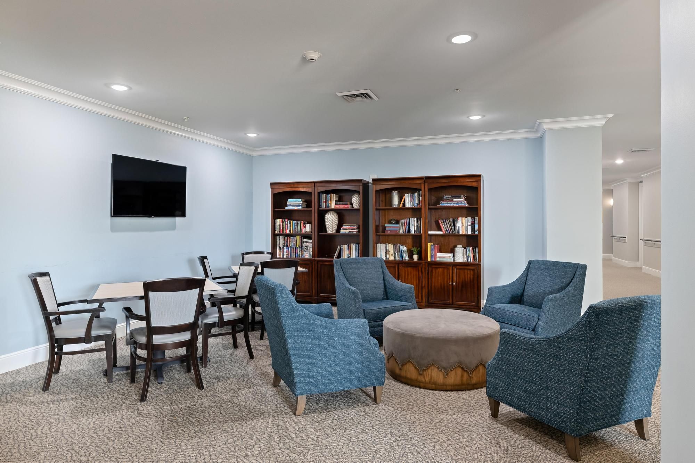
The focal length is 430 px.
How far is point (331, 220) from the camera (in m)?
7.047
